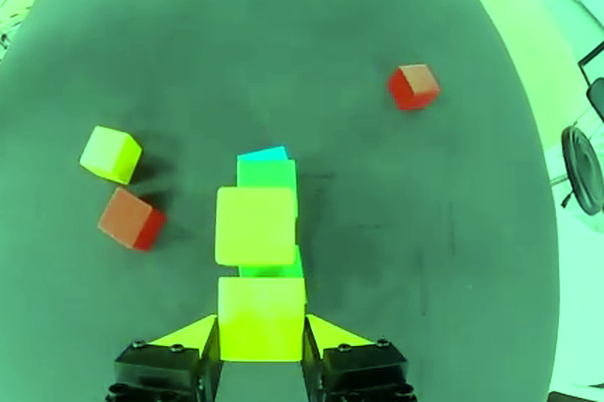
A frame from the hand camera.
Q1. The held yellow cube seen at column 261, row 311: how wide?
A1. 0.029m.

